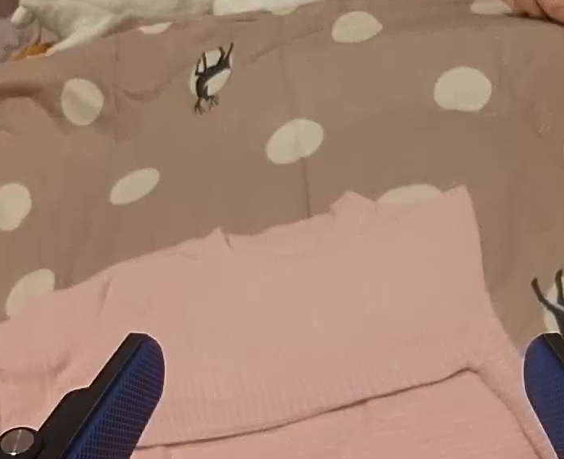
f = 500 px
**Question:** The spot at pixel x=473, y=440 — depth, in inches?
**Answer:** 10 inches.

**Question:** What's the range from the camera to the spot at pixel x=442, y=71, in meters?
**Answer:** 0.54 meters.

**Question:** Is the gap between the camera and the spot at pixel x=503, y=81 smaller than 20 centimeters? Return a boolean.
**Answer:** False

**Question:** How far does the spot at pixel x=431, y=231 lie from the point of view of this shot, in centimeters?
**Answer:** 37 centimeters.

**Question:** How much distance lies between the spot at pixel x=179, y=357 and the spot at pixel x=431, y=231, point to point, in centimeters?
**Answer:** 21 centimeters.

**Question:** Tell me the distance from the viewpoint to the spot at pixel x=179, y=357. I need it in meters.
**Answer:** 0.36 meters.

